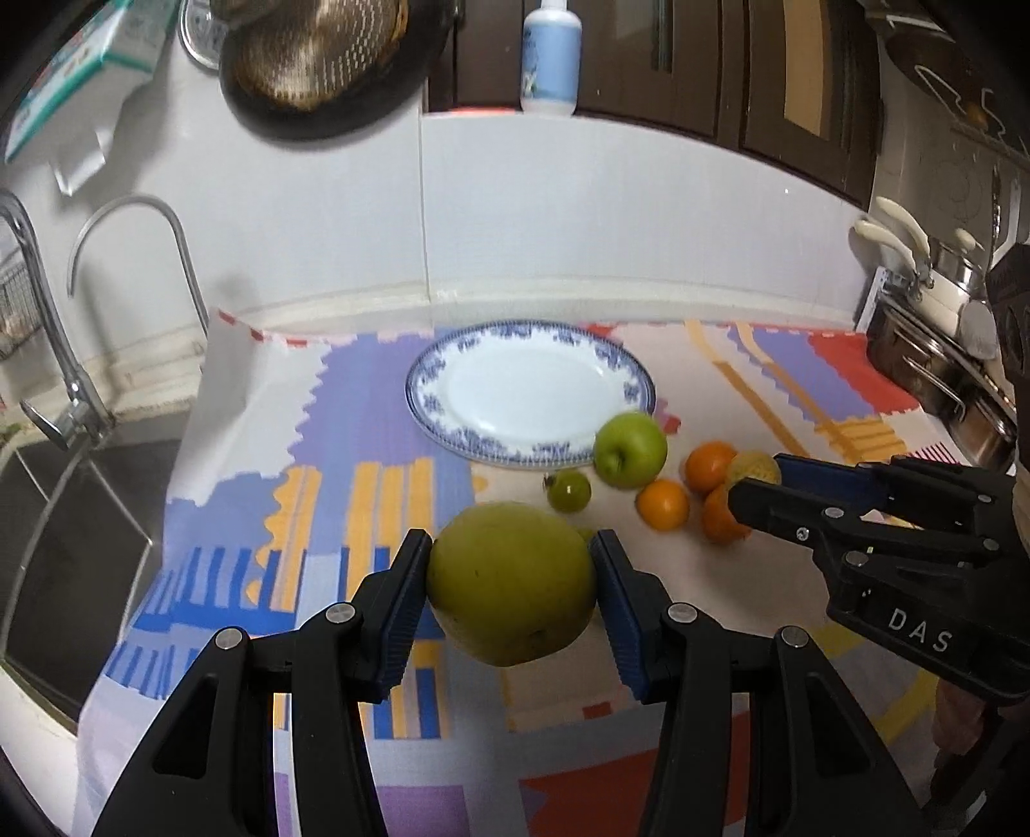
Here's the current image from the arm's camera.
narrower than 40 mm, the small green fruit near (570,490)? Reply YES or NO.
YES.
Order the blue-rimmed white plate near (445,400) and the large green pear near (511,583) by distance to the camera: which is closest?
The large green pear.
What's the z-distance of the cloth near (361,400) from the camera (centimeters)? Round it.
About 34 cm.
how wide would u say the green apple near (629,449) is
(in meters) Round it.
About 0.05 m.
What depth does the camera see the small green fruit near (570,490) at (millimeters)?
About 241 mm.
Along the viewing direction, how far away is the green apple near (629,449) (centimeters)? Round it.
About 23 cm.
